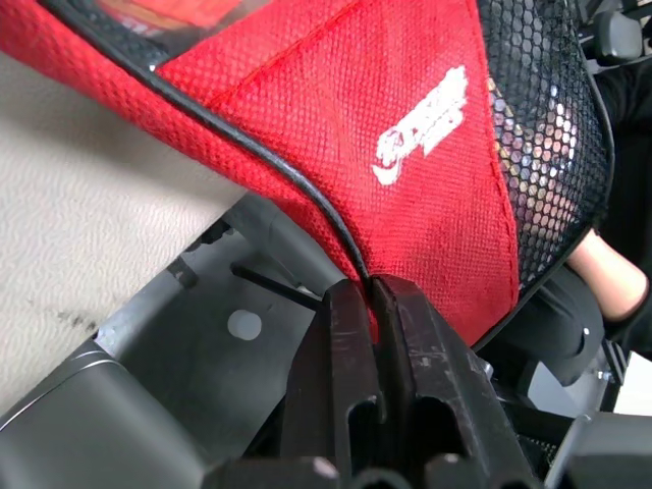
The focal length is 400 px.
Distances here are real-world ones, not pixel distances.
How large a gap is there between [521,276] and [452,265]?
56mm

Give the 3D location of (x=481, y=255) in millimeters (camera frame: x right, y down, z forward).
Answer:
(55, 3, 143)

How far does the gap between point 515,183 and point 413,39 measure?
8.2cm

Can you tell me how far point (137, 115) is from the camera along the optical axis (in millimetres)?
69

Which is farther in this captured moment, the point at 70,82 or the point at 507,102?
the point at 507,102

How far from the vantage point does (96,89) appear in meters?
0.066

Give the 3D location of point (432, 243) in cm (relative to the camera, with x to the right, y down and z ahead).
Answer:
(3.3, -0.1, 12.4)

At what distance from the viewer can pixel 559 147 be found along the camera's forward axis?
17.2 centimetres

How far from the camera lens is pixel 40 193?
0.086m

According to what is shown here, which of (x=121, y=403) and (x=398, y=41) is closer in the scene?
(x=398, y=41)

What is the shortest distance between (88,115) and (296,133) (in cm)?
4.5

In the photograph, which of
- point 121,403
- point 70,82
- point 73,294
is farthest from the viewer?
point 121,403

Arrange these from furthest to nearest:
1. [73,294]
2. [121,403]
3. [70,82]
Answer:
[121,403]
[73,294]
[70,82]

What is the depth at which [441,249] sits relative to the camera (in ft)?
0.419

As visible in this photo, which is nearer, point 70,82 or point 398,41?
point 70,82

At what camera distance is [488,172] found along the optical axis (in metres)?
0.138

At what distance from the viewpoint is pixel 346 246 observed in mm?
92

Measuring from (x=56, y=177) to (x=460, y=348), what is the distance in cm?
9.1

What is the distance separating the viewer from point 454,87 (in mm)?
121

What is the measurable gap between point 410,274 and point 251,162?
6.3 centimetres

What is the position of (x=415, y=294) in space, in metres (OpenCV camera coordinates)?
(0.018, 0.010, 0.081)

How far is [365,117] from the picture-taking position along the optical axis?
0.096 metres
